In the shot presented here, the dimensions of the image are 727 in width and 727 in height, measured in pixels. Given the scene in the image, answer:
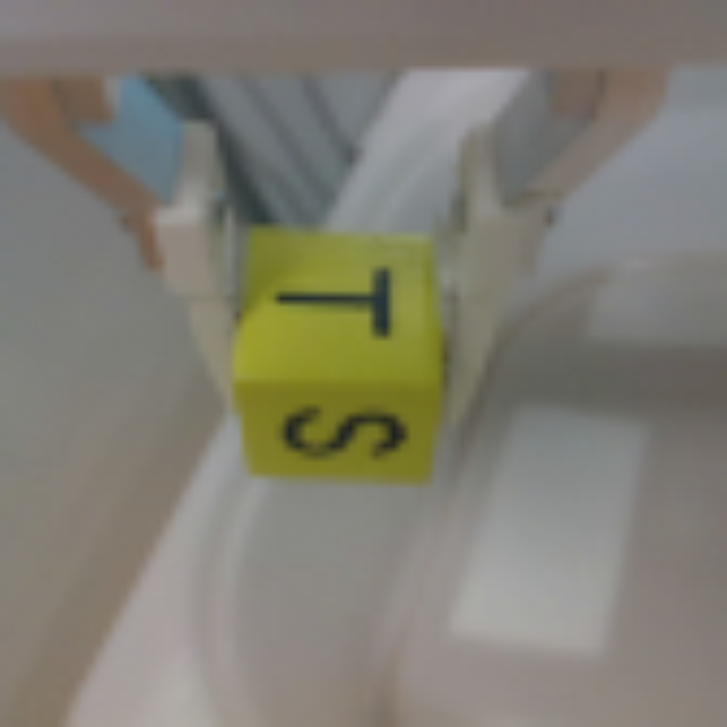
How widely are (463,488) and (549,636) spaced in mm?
59

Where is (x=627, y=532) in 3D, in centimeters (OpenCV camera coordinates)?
(8.1, 5.3, 29.1)

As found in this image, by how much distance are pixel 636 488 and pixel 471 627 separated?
0.230 feet

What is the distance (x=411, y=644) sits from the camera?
287 millimetres

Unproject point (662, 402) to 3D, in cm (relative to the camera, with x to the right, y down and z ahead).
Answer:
(10.0, 1.3, 31.5)

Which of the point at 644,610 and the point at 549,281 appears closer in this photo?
the point at 644,610

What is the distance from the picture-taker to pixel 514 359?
0.34m

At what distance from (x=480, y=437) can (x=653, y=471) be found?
0.200 ft

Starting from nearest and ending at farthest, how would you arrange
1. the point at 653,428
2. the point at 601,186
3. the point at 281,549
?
the point at 281,549
the point at 653,428
the point at 601,186

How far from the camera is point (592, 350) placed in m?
0.34

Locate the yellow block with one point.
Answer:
(350,359)

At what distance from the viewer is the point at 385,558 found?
293 millimetres

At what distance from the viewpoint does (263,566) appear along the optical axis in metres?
0.26

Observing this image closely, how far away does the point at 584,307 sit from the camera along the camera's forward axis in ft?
1.14

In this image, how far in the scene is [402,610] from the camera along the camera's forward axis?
0.29m

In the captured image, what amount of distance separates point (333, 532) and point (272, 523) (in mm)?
23

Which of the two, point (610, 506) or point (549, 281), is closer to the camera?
point (610, 506)

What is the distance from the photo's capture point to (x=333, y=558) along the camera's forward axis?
279 mm
